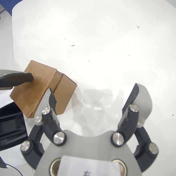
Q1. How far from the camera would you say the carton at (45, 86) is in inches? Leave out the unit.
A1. 4.6

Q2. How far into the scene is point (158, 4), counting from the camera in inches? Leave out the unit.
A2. 9.2

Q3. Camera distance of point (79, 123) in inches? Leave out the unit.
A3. 7.5

